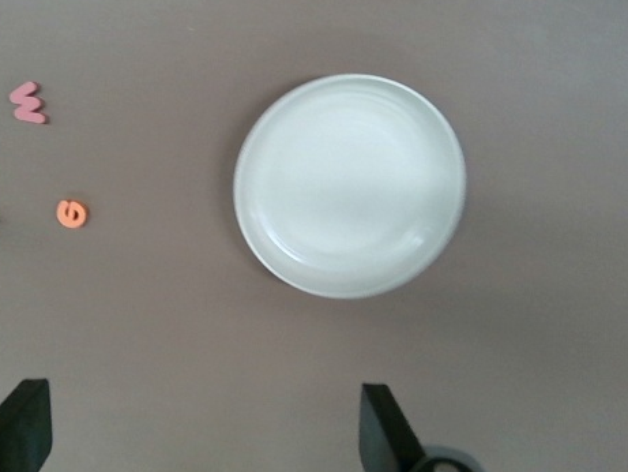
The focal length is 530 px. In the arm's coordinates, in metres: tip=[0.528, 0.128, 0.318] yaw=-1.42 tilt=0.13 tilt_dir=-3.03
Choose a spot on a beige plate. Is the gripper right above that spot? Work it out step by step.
Beige plate: pixel (350, 186)
Where the gripper would land: (230, 180)
Error right in the picture: about 0.108 m
Error up in the picture: about -0.005 m
Picture right, in the arm's axes = (cos(yaw), sin(yaw)) = (cos(-1.42), sin(-1.42)) = (0.150, -0.989)
Picture up, in the arm's axes = (-sin(yaw), cos(yaw)) = (0.989, 0.150)
Move = error right * picture right + error up * picture up = 0.108 * (0.150, -0.989) + (-0.005) * (0.989, 0.150) = (0.011, -0.108) m
Goal = tip + move = (0.528, 0.128) + (0.011, -0.108) = (0.539, 0.020) m
Distance to move = sqrt(0.011^2 + (-0.108)^2) = 0.109 m
Lined up (within 0.02 m)? 0.109 >= 0.02, so no
